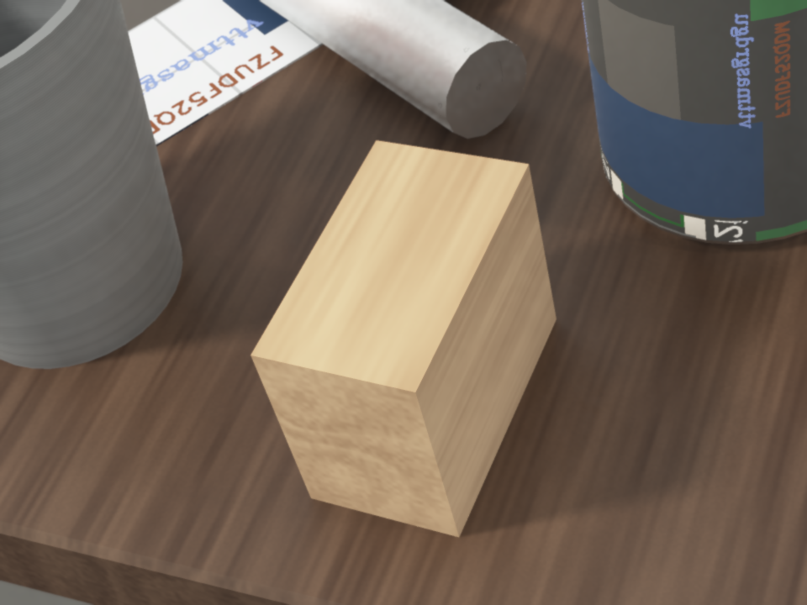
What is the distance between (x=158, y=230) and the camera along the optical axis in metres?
0.355

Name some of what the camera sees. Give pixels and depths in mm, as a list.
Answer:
- block [411,334]: 283 mm

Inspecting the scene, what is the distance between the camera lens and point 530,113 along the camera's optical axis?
0.390 m

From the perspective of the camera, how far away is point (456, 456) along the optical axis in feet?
0.982

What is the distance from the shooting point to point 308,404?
29.3 centimetres

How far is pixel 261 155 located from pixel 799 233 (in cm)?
14.2

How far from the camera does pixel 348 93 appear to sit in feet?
1.342

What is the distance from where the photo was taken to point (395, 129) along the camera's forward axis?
0.396 m

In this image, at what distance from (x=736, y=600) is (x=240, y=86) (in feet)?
0.674

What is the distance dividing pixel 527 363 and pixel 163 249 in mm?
93

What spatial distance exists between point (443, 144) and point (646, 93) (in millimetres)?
81

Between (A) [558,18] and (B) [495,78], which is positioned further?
(A) [558,18]

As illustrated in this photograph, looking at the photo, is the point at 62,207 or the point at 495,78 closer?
the point at 62,207

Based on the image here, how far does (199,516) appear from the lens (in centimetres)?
32.6

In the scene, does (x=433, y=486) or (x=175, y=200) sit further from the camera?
(x=175, y=200)

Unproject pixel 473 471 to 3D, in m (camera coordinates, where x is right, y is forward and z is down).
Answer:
(0.014, 0.311, 0.035)

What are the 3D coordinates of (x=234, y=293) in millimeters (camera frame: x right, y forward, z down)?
(-41, 368, -2)

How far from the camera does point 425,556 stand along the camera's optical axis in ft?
1.012
